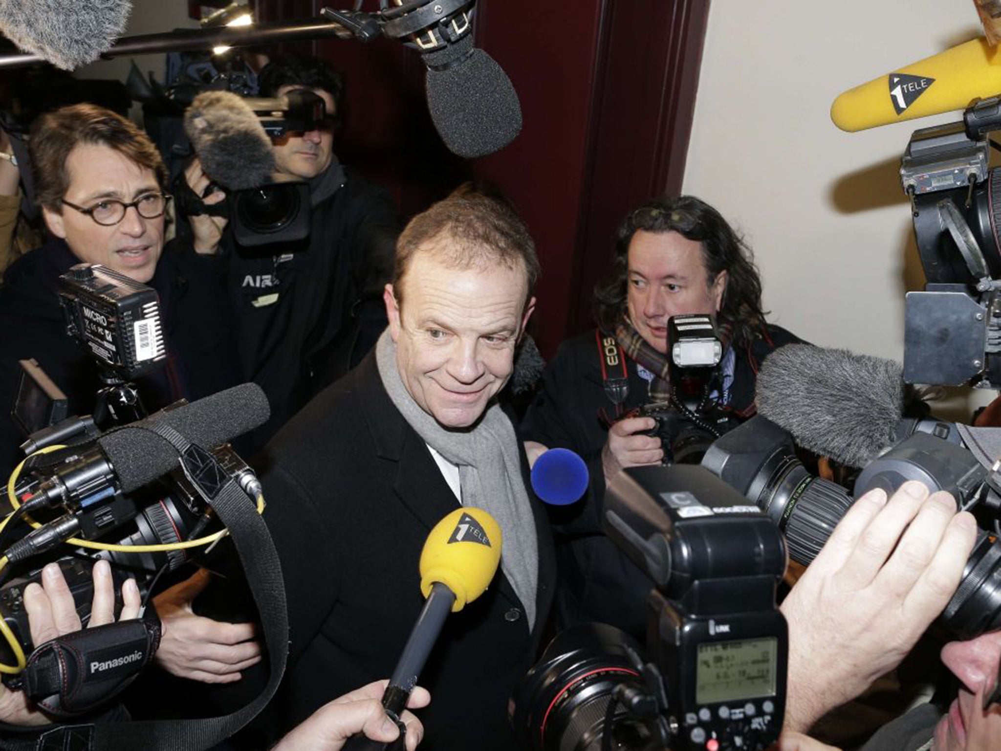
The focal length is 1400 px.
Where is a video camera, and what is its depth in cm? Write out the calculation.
Location: (253, 175)
Edge pixels: (247, 245), (257, 99)
Apparent size = sqrt((257 - 247)^2 + (245 - 99)^2) = 146 px
Actual size ≈ 26.9 cm
Distance = focal length * actual size / apparent size = 1400 * 26.9 / 146 = 257.9 cm
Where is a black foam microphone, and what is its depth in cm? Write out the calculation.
Location: (152, 448)
Edge pixels: (32, 502), (264, 395)
Apparent size = sqrt((264 - 32)^2 + (502 - 395)^2) = 255 px
Actual size ≈ 25.5 cm
Distance = focal length * actual size / apparent size = 1400 * 25.5 / 255 = 140.0 cm
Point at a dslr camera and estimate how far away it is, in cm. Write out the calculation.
Location: (690, 390)
Edge pixels: (684, 463), (698, 315)
Apparent size = sqrt((698 - 684)^2 + (463 - 315)^2) = 149 px
Actual size ≈ 21.7 cm
Distance = focal length * actual size / apparent size = 1400 * 21.7 / 149 = 203.9 cm
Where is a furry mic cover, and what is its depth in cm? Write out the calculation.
Location: (833, 400)
Edge pixels: (758, 374), (896, 422)
Apparent size = sqrt((896 - 758)^2 + (422 - 374)^2) = 146 px
Actual size ≈ 18.0 cm
Distance = focal length * actual size / apparent size = 1400 * 18.0 / 146 = 172.6 cm
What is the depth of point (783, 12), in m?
2.706
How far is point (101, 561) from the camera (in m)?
1.486
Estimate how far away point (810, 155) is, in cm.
273.6
